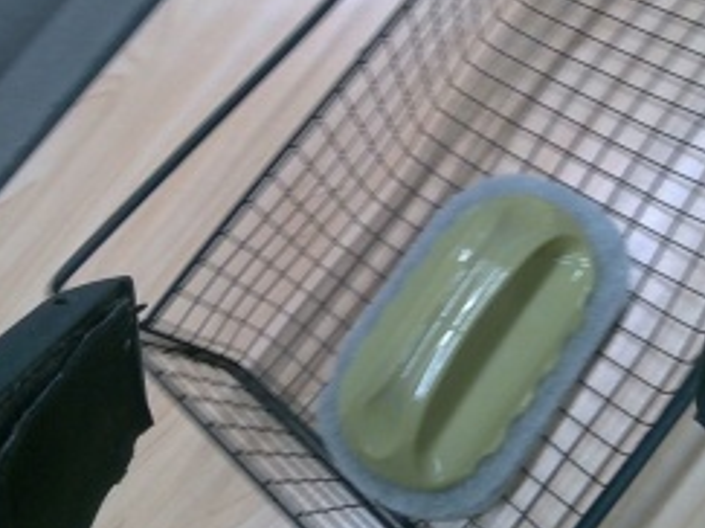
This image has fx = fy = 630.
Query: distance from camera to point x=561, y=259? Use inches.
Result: 8.8
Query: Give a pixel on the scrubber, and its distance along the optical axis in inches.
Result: x=477, y=340, 8.3 inches
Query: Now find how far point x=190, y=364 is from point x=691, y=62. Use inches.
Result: 10.1
